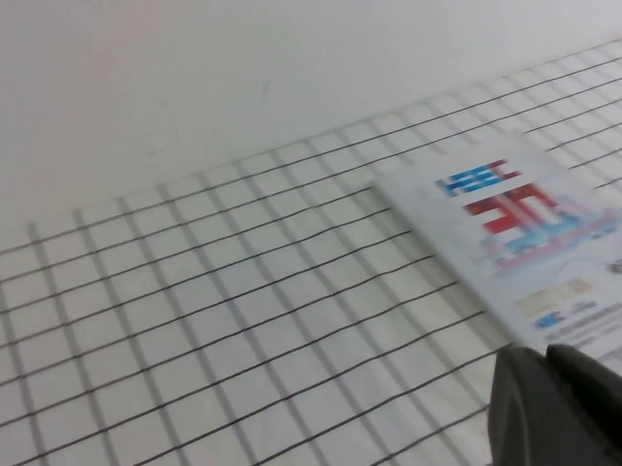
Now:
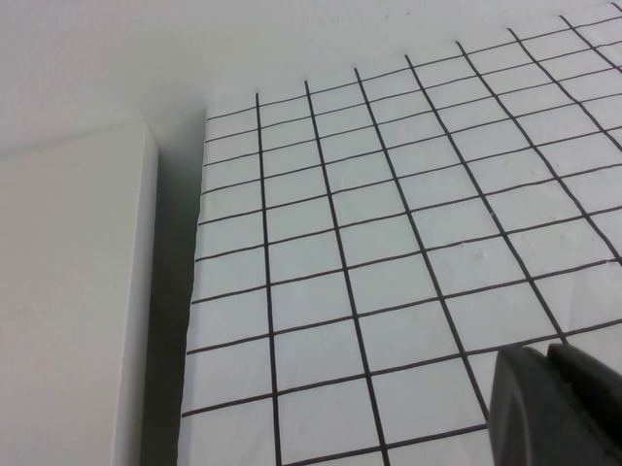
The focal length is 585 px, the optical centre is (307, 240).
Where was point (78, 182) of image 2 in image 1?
out of view
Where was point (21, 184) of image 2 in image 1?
out of view
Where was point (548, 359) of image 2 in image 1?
on the gripper
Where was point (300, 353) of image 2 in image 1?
out of view
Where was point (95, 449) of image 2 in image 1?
out of view
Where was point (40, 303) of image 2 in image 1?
out of view
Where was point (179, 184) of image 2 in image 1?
out of view
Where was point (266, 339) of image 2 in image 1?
out of view
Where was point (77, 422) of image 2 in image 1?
out of view
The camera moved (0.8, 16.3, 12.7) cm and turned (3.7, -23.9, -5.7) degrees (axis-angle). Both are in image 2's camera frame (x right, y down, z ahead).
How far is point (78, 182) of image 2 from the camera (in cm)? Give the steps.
In image 1: out of view, so can't triangulate
Estimated depth ≈ 53.5 cm
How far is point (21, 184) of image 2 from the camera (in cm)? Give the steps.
In image 1: out of view, so can't triangulate
Estimated depth ≈ 55.4 cm
